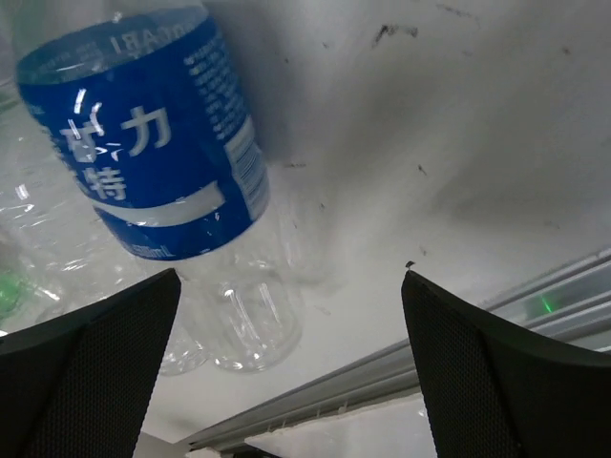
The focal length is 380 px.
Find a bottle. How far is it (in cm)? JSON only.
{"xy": [128, 83], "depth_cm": 9.5}
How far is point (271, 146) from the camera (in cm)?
16.5
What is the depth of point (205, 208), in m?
0.12
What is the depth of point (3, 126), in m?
0.20
